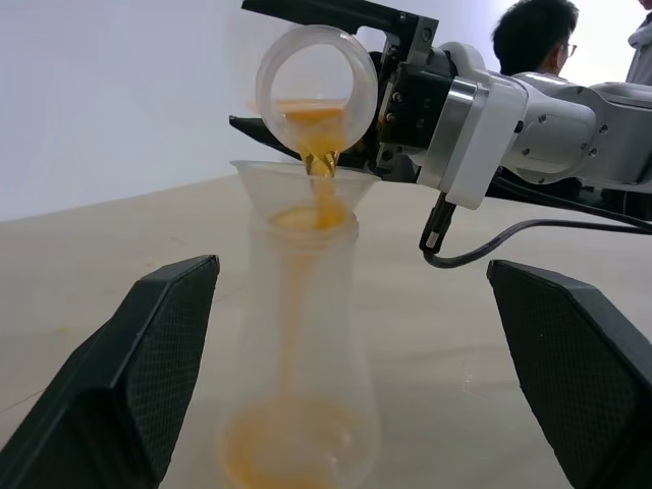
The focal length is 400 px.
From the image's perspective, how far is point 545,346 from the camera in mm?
77

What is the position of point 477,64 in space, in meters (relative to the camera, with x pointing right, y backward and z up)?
(0.069, -0.183, 0.083)

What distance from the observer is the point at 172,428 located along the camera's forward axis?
0.072 m

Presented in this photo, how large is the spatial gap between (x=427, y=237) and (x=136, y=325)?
17.4cm

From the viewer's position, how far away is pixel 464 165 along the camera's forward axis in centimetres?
17.4

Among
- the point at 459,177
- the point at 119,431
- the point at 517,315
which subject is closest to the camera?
the point at 119,431

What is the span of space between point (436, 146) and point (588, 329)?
0.412 ft

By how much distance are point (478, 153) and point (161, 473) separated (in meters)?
0.160

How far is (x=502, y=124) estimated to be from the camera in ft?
0.549

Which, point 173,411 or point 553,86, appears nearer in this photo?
point 173,411

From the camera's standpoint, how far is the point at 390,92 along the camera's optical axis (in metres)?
0.179

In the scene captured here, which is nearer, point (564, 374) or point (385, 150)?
point (564, 374)

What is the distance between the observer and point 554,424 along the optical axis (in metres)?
0.073

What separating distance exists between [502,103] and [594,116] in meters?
0.084

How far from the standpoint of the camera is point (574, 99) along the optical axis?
0.698 feet

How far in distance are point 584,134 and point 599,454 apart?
7.71 inches

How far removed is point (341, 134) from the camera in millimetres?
188

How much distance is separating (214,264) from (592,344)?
82mm

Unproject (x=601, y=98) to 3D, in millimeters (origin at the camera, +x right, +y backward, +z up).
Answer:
(146, -211, 79)

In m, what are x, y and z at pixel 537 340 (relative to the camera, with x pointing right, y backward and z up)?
(0.042, -0.080, -0.019)

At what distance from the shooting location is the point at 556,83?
219 millimetres

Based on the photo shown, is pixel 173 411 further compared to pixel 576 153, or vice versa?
pixel 576 153

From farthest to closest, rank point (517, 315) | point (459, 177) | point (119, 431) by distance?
point (459, 177) → point (517, 315) → point (119, 431)
